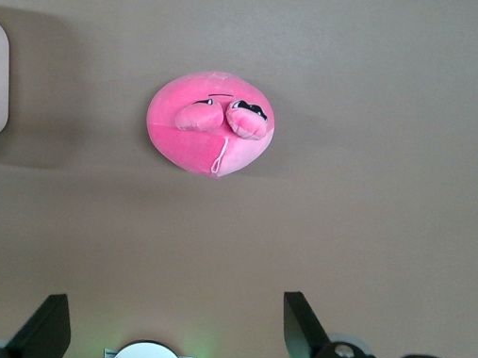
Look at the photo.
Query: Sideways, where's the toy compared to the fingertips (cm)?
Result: 2.6 cm right
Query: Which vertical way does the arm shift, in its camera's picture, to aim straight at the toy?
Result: up
